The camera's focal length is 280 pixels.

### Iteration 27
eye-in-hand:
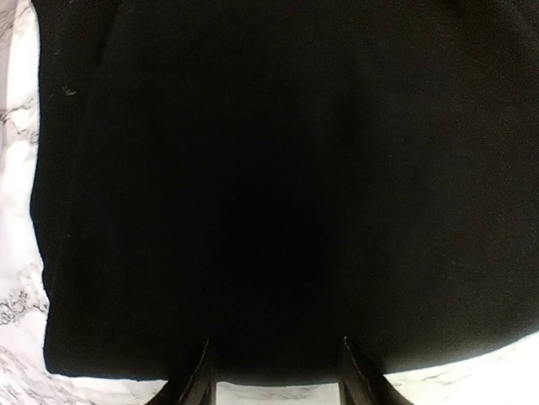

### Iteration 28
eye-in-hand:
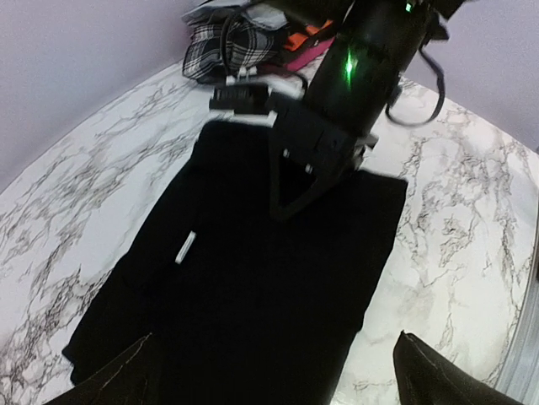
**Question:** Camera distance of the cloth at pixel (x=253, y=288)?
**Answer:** 25.1cm.

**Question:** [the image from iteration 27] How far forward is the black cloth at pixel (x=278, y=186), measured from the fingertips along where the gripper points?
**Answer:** 2.1cm.

